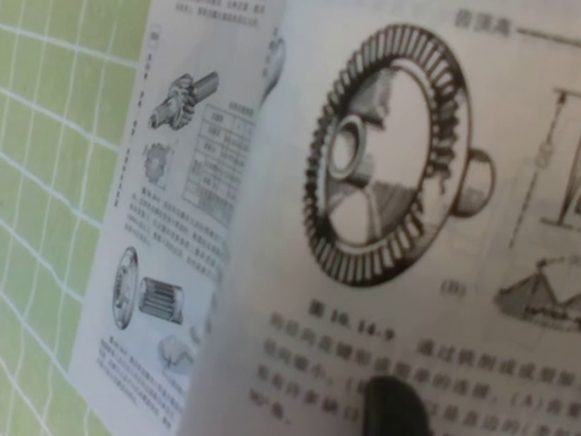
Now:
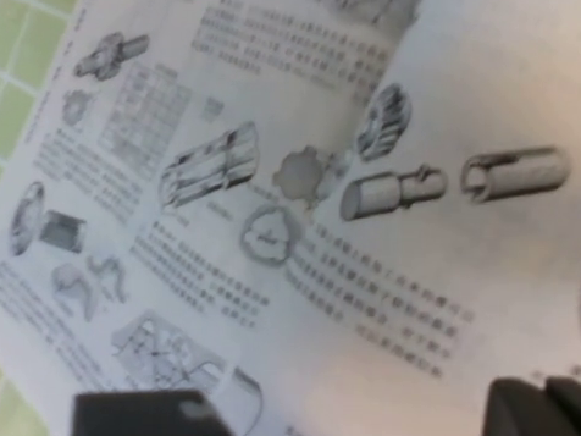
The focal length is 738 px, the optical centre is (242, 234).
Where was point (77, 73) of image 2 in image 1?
[152, 125]
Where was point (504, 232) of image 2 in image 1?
out of view
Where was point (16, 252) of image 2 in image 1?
[121, 325]
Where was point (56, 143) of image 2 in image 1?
[142, 203]
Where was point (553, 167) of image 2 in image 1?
out of view
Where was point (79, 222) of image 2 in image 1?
[175, 289]
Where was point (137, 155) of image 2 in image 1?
[224, 209]
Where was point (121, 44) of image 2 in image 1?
[191, 86]
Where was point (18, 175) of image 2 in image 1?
[114, 242]
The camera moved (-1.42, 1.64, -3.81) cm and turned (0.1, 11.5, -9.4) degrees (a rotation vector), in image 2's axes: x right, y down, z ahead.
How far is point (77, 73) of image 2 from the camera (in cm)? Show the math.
Same point in image 1: (152, 125)
Lens distortion: small
With the camera's turn undone = (152, 125) rotated by (-0.1, -11.5, 9.4) degrees = (17, 95)
Parallax in x = 17 - 77 = -60 px
Pixels from centre = 17 - 242 = -225 px
Depth = (focal length * move right - pixels from centre * move ahead) / parallax = (738 * (-1.42) - (-225) * (-3.81)) / (-60) = (-1047.96 - 857.25) / (-60) = -1905.21 / (-60) = 31.8 cm
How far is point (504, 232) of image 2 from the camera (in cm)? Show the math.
Same point in image 1: out of view, so can't triangulate
Depth ~ 16.4 cm
